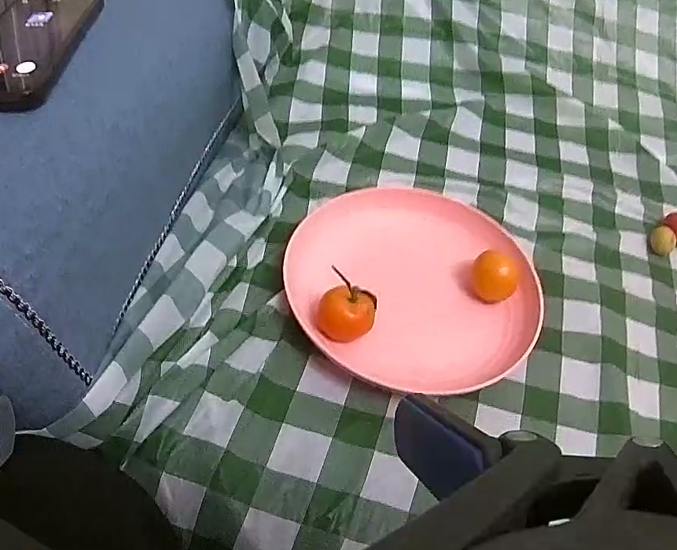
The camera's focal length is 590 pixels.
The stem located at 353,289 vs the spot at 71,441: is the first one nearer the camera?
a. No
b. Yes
a. No
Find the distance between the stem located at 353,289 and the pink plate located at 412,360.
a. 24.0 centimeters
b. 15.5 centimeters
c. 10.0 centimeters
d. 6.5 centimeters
d. 6.5 centimeters
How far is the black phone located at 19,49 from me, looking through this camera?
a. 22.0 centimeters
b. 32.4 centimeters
b. 32.4 centimeters
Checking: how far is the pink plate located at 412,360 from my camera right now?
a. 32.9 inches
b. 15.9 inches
b. 15.9 inches
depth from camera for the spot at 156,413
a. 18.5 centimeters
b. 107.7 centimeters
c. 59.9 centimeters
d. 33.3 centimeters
d. 33.3 centimeters
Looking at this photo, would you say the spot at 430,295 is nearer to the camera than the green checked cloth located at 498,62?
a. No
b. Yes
b. Yes
